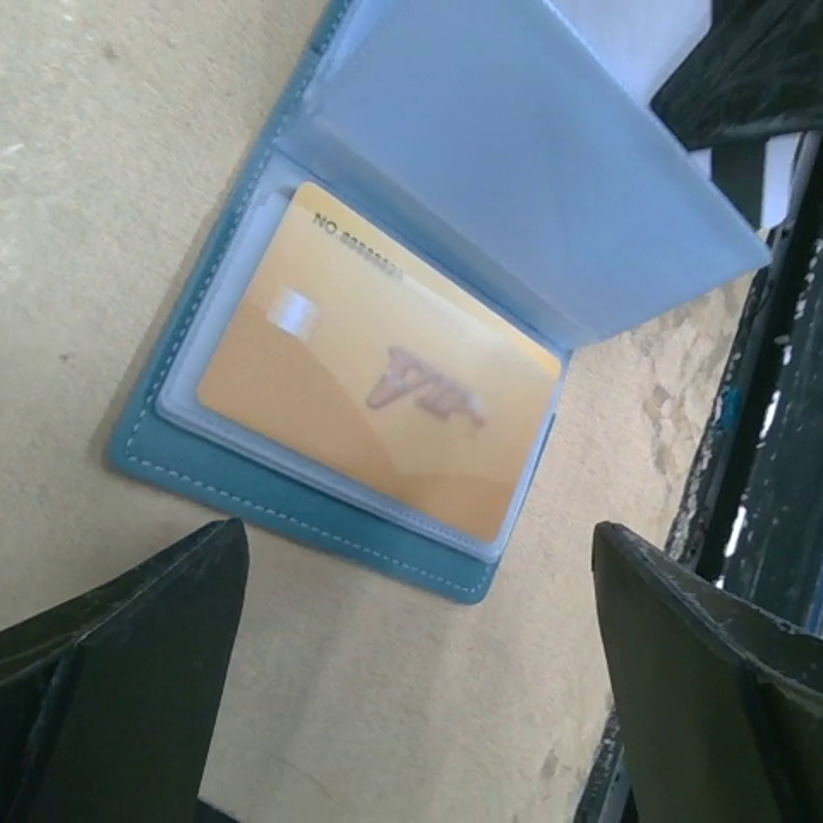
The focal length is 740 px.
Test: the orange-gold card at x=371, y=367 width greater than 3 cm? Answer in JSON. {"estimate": true}
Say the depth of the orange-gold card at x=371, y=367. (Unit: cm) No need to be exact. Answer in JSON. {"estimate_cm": 17}
